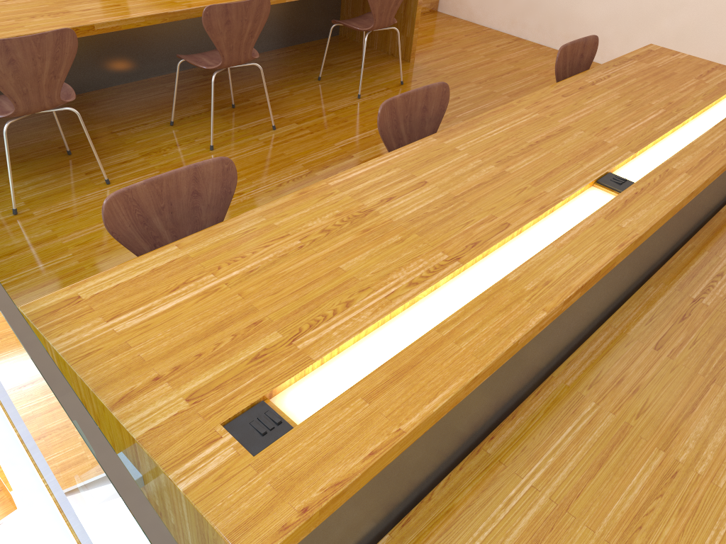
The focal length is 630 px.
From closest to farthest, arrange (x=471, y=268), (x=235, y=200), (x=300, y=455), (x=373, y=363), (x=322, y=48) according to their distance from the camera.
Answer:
(x=300, y=455)
(x=373, y=363)
(x=471, y=268)
(x=235, y=200)
(x=322, y=48)

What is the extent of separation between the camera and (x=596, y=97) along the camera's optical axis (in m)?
2.54

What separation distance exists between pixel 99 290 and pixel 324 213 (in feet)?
1.95

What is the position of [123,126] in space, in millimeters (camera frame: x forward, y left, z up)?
(3319, 1267, 769)

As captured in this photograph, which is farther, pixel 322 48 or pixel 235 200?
pixel 322 48

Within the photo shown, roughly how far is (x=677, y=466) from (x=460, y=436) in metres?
0.54

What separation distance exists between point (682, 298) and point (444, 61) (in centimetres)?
307

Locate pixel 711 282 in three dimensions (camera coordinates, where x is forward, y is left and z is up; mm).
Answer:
(2111, -1170, -37)

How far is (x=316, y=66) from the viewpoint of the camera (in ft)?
14.0

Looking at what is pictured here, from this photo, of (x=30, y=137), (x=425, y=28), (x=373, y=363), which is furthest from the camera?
(x=425, y=28)

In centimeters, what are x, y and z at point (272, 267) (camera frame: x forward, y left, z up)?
(146, 21, 1)

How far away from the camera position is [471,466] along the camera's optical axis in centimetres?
144

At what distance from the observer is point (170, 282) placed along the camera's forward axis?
1.39 m

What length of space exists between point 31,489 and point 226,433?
122 centimetres

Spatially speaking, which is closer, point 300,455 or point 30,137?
point 300,455

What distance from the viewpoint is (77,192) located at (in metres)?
2.77

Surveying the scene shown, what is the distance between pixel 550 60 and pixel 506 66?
44 centimetres

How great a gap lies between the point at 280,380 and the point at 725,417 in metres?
1.20

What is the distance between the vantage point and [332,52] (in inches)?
179

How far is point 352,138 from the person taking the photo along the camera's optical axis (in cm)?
343

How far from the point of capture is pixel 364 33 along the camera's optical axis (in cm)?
413

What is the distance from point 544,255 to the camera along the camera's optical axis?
1600mm

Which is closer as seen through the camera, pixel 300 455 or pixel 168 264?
pixel 300 455
